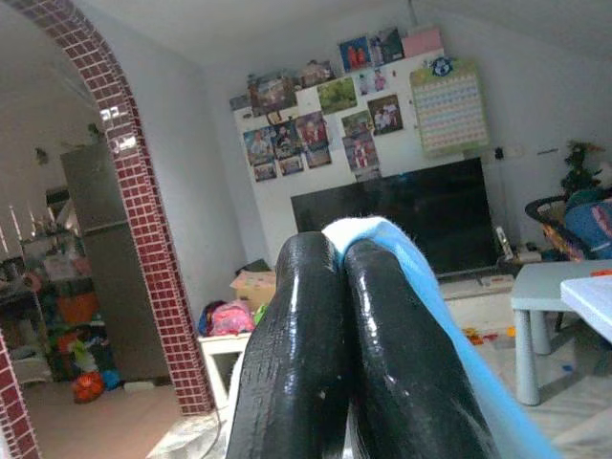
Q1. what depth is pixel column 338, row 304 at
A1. 7.1 cm.

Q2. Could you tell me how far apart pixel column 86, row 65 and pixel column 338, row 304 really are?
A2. 186.9 cm.

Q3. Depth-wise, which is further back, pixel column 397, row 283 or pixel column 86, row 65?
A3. Pixel column 86, row 65.

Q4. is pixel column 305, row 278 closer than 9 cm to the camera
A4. Yes.

